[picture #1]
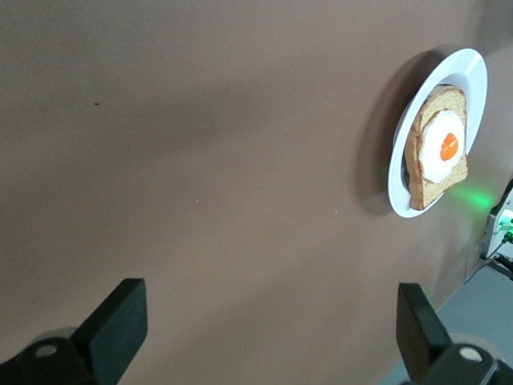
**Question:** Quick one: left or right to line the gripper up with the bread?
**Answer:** Right.

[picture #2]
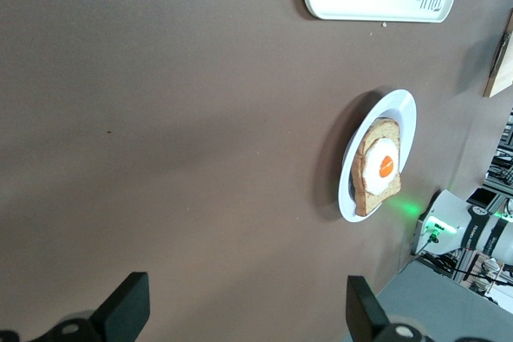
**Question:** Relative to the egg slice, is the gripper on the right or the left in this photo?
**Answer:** Left.

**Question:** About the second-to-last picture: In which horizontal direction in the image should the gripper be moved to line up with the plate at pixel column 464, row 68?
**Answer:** Right.

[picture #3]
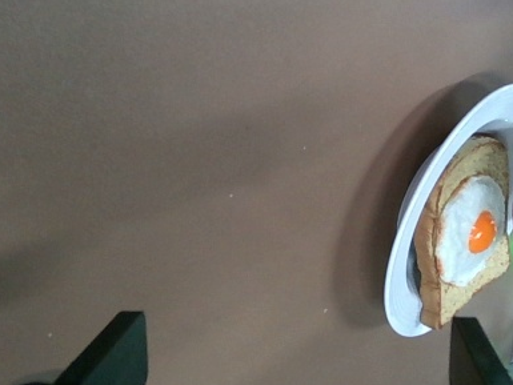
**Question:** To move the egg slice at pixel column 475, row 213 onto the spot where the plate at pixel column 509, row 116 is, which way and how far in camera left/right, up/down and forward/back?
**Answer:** 0.027 metres right, 0.076 metres up, 0.001 metres back.

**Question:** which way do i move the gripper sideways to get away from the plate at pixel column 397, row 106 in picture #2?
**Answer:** Left.

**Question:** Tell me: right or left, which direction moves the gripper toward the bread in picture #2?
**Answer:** Right.

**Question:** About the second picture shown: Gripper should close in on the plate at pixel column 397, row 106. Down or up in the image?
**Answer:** Up.

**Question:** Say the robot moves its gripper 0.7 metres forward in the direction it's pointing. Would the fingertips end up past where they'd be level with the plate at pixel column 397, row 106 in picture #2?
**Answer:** Yes.

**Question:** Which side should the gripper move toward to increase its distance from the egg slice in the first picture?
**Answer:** Left.

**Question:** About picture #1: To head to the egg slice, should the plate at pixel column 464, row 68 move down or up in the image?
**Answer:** Down.

